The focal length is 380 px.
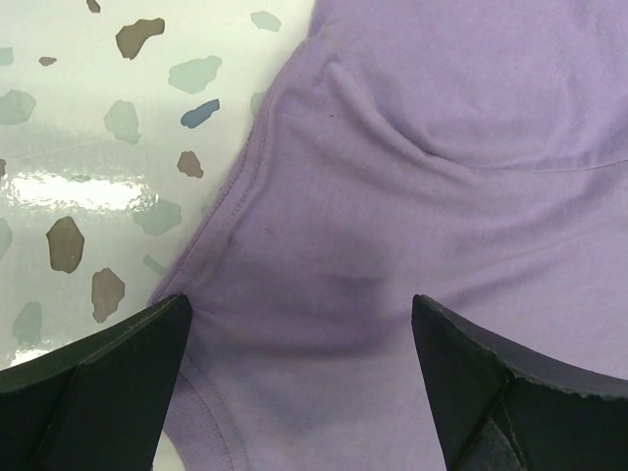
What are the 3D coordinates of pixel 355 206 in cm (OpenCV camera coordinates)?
(1.5, -1.4, 16.6)

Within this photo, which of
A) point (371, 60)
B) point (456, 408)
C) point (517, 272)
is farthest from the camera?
point (517, 272)

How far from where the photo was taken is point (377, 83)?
0.163 meters

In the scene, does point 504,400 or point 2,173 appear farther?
point 2,173

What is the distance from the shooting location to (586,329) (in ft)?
0.682

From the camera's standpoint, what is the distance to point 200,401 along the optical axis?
16.0 cm

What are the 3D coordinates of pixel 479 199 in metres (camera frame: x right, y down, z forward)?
(0.076, -0.019, 0.181)

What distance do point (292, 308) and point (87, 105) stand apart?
11.0 centimetres

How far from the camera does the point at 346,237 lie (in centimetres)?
16.7

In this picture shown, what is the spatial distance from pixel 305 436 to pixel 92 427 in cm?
11.2

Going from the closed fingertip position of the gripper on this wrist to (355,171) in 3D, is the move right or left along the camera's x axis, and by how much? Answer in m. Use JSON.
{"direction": "right", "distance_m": 0.023}

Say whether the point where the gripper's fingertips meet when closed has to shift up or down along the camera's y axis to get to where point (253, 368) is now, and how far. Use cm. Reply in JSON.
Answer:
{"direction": "down", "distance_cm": 3.1}

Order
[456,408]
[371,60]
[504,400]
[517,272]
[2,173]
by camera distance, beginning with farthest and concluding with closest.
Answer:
[517,272] > [371,60] > [2,173] > [456,408] > [504,400]

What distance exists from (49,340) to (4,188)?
0.189 ft

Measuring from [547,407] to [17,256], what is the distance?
167mm

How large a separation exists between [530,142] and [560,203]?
0.119 feet

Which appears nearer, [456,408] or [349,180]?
[456,408]

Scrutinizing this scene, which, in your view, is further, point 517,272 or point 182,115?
point 517,272

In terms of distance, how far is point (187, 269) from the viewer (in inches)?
5.99

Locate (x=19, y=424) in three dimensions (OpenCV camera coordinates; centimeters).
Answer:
(-5.0, 3.1, 6.3)

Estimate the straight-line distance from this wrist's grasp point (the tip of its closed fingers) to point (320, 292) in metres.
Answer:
0.021

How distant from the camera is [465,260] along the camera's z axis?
0.183 m

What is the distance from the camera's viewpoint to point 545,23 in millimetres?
179

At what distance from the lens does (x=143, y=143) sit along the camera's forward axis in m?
0.143

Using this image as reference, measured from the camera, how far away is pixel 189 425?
0.526 ft

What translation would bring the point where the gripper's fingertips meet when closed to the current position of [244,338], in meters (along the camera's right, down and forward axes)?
(-0.024, 0.018, 0.013)

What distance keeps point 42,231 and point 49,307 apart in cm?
2.9
